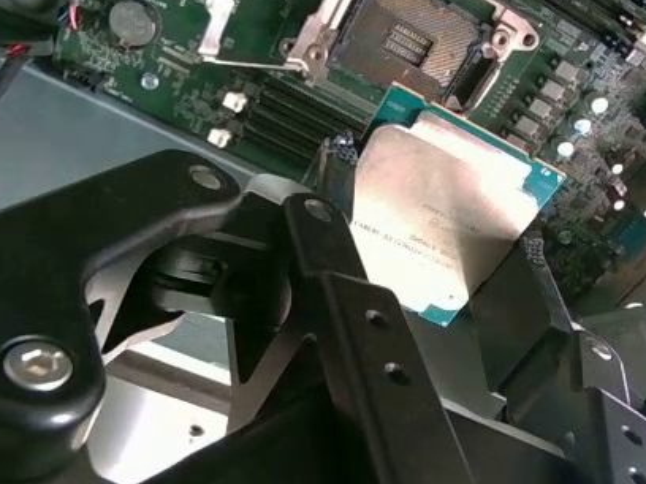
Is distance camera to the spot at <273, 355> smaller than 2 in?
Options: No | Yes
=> No
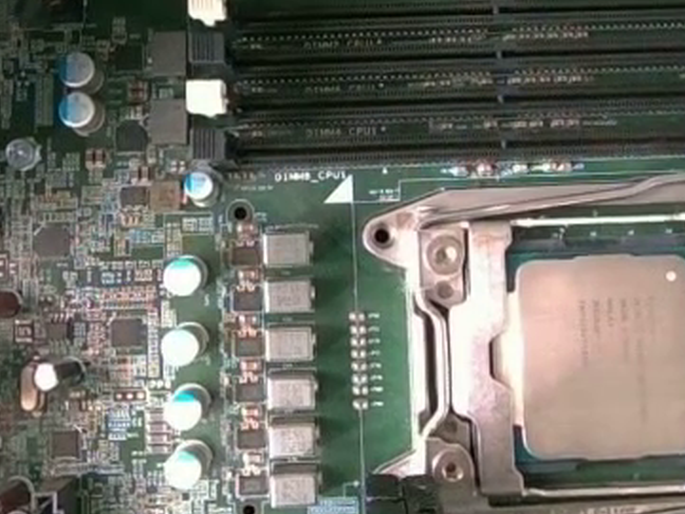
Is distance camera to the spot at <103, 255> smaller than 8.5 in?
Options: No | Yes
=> Yes
